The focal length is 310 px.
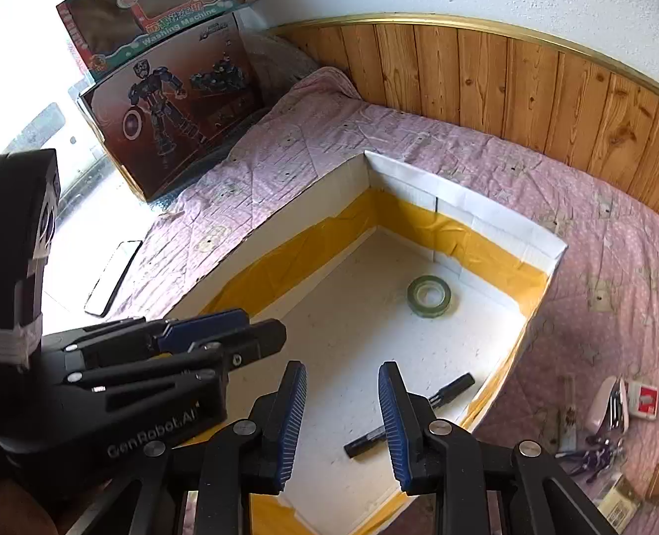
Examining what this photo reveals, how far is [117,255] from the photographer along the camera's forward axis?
1.723ft

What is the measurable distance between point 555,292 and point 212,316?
349 mm

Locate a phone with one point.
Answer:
[114, 278]

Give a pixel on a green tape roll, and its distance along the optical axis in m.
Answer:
(431,295), 0.313 m

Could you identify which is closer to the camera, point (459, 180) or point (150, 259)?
point (459, 180)

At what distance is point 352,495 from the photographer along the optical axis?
0.212m

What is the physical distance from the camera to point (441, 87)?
0.499m

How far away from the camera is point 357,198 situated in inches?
13.23

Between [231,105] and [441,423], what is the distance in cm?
85.8

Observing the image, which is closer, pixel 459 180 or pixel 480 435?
pixel 480 435

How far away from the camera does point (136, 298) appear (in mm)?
433

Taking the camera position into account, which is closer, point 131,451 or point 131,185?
point 131,451

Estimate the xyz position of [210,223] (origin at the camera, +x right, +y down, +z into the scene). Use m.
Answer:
(-0.205, -0.079, 0.495)

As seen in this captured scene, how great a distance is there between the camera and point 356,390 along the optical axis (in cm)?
27.5

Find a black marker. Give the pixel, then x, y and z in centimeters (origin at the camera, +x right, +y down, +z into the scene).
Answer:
[369, 441], at (3.4, 15.1, 23.2)

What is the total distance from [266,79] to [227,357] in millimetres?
811

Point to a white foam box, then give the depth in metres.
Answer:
[490, 213], 0.230 metres

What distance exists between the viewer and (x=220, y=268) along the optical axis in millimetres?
249

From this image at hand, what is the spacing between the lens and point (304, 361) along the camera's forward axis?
0.306 meters

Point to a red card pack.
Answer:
[643,399]

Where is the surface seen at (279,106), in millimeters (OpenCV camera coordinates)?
(-121, -385, 644)

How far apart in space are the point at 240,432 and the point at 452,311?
275mm
